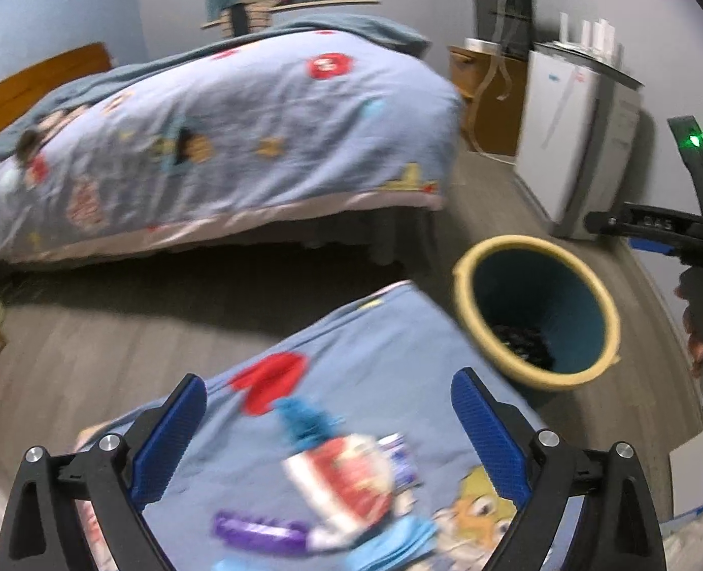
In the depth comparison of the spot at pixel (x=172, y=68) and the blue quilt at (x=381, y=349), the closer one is the blue quilt at (x=381, y=349).
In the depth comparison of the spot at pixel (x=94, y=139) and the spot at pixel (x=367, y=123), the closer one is the spot at pixel (x=367, y=123).
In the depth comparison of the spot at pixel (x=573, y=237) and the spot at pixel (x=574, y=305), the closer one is the spot at pixel (x=574, y=305).
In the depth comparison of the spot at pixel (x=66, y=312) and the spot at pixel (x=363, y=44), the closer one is the spot at pixel (x=363, y=44).
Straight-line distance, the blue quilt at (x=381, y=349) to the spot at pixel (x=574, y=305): 13.6 inches.
